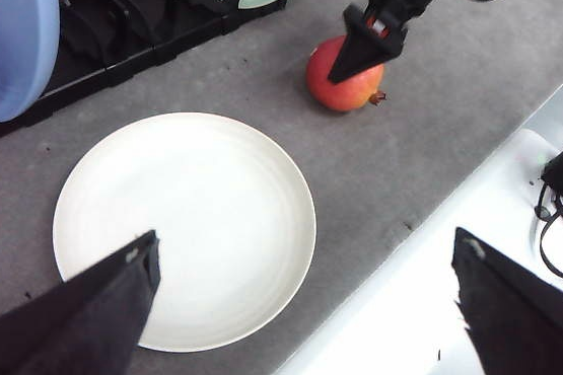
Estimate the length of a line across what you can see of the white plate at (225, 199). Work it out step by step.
Physical size ~ 20.4 cm
Edge pixels: (94, 147), (283, 307)
Size in the image = sqrt((283 - 94)**2 + (307 - 147)**2) = 248 px
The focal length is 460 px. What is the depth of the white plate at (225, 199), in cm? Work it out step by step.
Depth = focal length * physical size / size in the image = 460 * 20.4 / 248 = 37.8 cm
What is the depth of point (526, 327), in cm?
8.8
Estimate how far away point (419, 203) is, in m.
0.472
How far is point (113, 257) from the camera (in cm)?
10.6
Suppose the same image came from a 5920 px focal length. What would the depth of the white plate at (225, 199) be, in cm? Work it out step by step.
Depth = focal length * physical size / size in the image = 5920 * 20.4 / 248 = 487.0 cm
